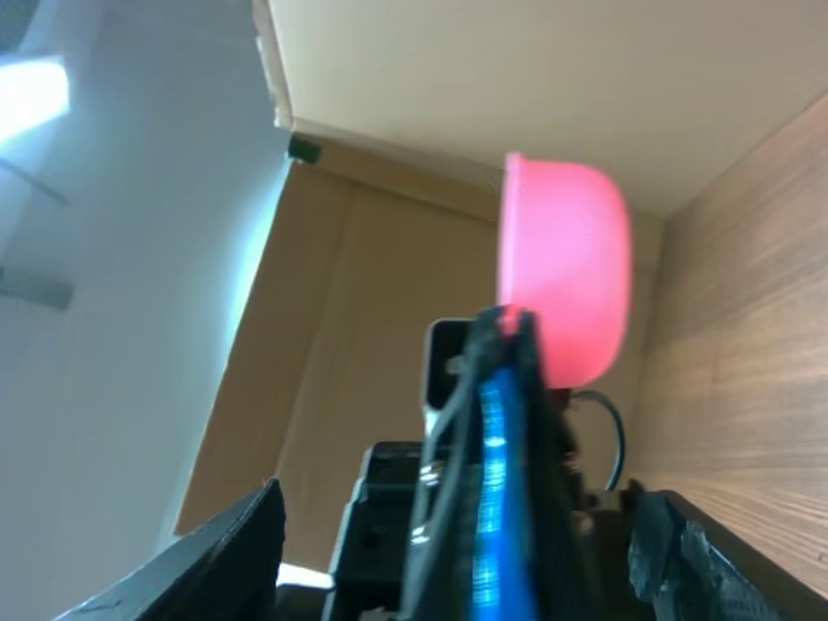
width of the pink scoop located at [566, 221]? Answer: ~3.6 centimeters
